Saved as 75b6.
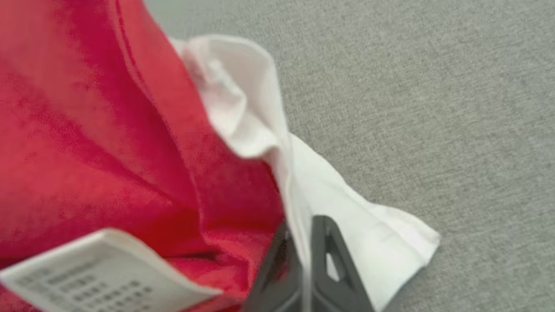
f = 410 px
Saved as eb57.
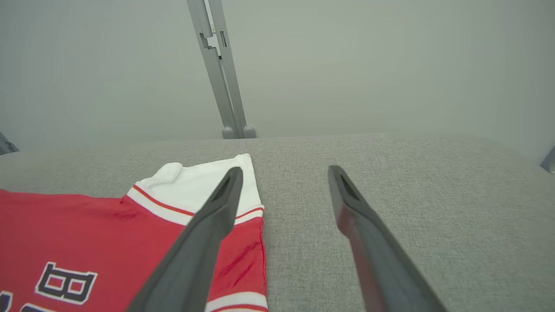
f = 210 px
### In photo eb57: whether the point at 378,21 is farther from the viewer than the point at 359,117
No

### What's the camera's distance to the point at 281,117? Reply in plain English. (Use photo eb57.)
I'd say 63.1 cm.

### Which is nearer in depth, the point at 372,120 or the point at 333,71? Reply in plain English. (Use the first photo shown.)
The point at 372,120 sits closer.

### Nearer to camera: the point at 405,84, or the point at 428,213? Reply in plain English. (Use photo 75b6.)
The point at 428,213 is in front.

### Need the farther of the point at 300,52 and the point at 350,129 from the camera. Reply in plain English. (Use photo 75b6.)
The more distant is the point at 300,52.

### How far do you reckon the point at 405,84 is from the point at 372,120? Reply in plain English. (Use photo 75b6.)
My estimate is 2.3 cm.

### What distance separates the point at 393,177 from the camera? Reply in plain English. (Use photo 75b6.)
Close to 14.1 cm.

